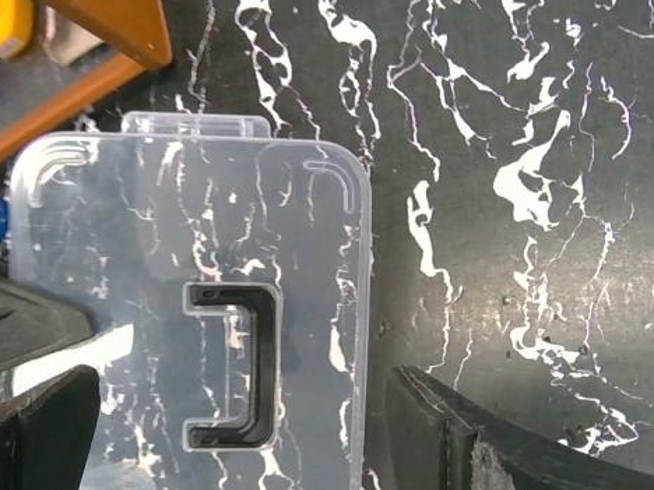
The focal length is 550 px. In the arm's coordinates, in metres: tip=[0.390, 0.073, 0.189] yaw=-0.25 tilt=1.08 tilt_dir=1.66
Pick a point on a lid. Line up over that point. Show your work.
Lid: at (208, 239)
Going straight down, the gripper lands at: (412, 372)
Error right in the image ≈ -0.071 m
Error up in the image ≈ 0.062 m
Image right, in the arm's axes = (cos(yaw), sin(yaw)) = (cos(-0.25), sin(-0.25)) = (0.969, -0.247)
Image up, in the arm's axes = (-sin(yaw), cos(yaw)) = (0.247, 0.969)
Move = error right × image right + error up × image up = -0.071 × (0.969, -0.247) + 0.062 × (0.247, 0.969) = (-0.053, 0.078) m
New position = tip + move = (0.390, 0.073) + (-0.053, 0.078) = (0.337, 0.151) m
Distance to move = √((-0.053)² + 0.078²) = 0.094 m
Lined up to begin with (within 0.02 m)? 0.094 ≥ 0.02, so no
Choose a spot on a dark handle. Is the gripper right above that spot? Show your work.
Dark handle: at (249, 434)
Going straight down, the gripper lands at: (412, 372)
Error right in the image ≈ -0.060 m
Error up in the image ≈ -0.030 m
Image right, in the arm's axes = (cos(yaw), sin(yaw)) = (cos(-0.25), sin(-0.25)) = (0.969, -0.247)
Image up, in the arm's axes = (-sin(yaw), cos(yaw)) = (0.247, 0.969)
Move = error right × image right + error up × image up = -0.060 × (0.969, -0.247) + (-0.030) × (0.247, 0.969) = (-0.066, -0.014) m
New position = tip + move = (0.390, 0.073) + (-0.066, -0.014) = (0.324, 0.059) m
Distance to move = √((-0.066)² + (-0.014)²) = 0.067 m
Lined up (within 0.02 m)? 0.067 ≥ 0.02, so no
